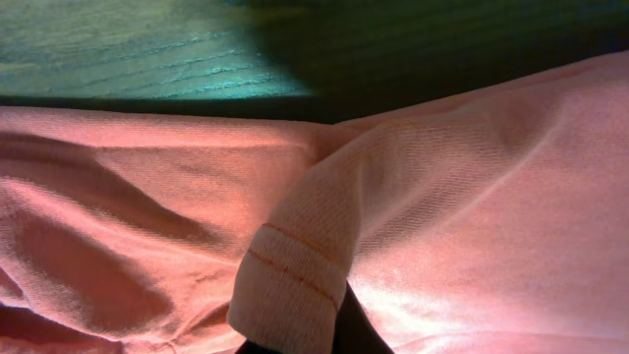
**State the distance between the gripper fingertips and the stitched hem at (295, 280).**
The fingertips are 2.1 centimeters from the stitched hem at (295, 280).

